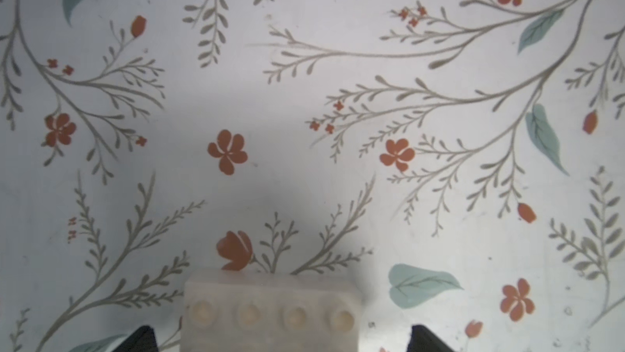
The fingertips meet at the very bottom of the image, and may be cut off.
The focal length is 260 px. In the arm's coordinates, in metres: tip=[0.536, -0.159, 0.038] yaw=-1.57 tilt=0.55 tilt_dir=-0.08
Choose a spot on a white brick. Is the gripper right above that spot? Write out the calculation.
White brick: at (268, 329)
Spot straight below the gripper: (280, 338)
Error right in the image ≈ -0.004 m
Error up in the image ≈ 0.004 m
Image right, in the arm's axes = (cos(yaw), sin(yaw)) = (cos(-1.57), sin(-1.57)) = (0.001, -1.000)
Image up, in the arm's axes = (-sin(yaw), cos(yaw)) = (1.000, 0.001)
Move = error right × image right + error up × image up = -0.004 × (0.001, -1.000) + 0.004 × (1.000, 0.001) = (0.004, 0.004) m
New position = tip + move = (0.536, -0.159) + (0.004, 0.004) = (0.540, -0.155) m
Distance to move = √(0.004² + 0.004²) = 0.006 m
Lined up (within 0.02 m)? 0.006 < 0.02, so yes
